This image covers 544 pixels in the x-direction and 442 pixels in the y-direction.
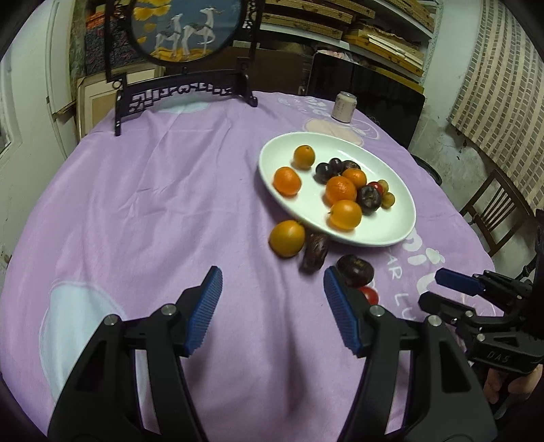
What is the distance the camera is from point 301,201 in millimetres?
277

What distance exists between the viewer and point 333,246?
24.1 cm

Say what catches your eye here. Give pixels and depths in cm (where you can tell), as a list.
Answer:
- pale can [345,107]: 53.7 cm
- white plate [391,235]
- wooden chair [493,214]
- carved black stand [183,89]: 44.5 cm
- loose orange [287,238]: 20.7 cm
- dark wrinkled fruit [315,253]: 19.6 cm

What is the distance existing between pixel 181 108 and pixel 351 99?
1.590 ft

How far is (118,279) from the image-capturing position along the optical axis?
159 millimetres

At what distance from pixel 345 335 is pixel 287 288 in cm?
12.3

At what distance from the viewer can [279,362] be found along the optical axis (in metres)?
0.14

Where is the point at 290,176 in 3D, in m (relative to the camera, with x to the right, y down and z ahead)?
(0.024, -0.050, 0.261)

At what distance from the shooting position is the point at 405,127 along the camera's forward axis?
1299 mm

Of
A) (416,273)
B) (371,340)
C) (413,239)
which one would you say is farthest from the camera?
(413,239)

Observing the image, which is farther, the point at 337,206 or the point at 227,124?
the point at 227,124

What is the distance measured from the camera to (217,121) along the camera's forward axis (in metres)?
0.42

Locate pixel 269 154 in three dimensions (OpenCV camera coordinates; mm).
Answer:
(-3, -93, 308)

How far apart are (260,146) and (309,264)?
0.25 meters

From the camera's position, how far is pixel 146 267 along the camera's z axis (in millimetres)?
177

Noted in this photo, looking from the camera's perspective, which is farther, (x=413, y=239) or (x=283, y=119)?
(x=283, y=119)

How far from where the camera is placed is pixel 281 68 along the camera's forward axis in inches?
40.05

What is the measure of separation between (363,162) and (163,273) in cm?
37.9
